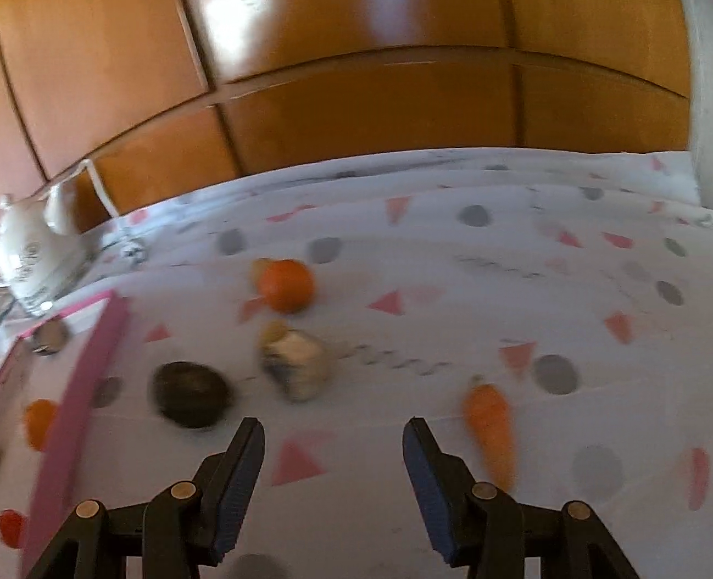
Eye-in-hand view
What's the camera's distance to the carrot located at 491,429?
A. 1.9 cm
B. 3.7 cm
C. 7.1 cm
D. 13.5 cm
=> D. 13.5 cm
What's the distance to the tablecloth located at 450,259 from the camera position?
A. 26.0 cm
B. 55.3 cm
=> A. 26.0 cm
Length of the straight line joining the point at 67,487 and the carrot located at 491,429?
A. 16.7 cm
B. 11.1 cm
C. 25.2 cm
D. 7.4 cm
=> C. 25.2 cm
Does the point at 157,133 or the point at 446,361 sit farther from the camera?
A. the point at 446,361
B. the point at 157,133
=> B. the point at 157,133
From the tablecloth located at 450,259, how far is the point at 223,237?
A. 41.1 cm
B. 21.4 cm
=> B. 21.4 cm
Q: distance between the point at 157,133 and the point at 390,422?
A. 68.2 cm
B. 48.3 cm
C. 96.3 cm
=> B. 48.3 cm
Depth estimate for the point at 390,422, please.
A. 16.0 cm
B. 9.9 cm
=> A. 16.0 cm
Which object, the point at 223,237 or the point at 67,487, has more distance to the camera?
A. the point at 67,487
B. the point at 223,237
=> B. the point at 223,237
